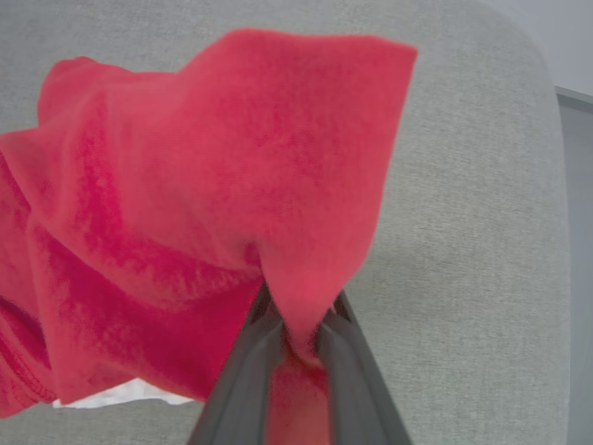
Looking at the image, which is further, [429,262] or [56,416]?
[429,262]

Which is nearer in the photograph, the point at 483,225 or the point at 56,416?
the point at 56,416

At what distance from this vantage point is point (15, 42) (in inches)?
8.05

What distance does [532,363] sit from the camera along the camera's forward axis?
0.210 meters

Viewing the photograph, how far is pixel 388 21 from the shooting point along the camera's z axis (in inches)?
10.35

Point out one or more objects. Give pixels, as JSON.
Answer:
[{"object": "garment", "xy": [176, 203]}]

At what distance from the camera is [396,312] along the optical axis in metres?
0.199

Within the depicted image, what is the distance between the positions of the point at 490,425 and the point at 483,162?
18.2 centimetres

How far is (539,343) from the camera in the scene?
21.5 cm

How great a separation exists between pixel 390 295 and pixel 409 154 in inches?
4.24

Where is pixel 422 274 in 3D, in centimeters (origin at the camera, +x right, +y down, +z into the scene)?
(8.6, 3.6, 21.1)

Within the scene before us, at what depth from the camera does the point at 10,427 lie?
153 mm

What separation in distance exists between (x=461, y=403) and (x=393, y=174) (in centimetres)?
16.0

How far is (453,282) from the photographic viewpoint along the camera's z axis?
0.214 meters

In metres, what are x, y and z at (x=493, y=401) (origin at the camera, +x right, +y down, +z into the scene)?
(0.131, 0.119, 0.199)

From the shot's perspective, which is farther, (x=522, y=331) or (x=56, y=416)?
(x=522, y=331)

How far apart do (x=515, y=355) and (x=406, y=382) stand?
88mm

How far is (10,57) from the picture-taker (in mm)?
200
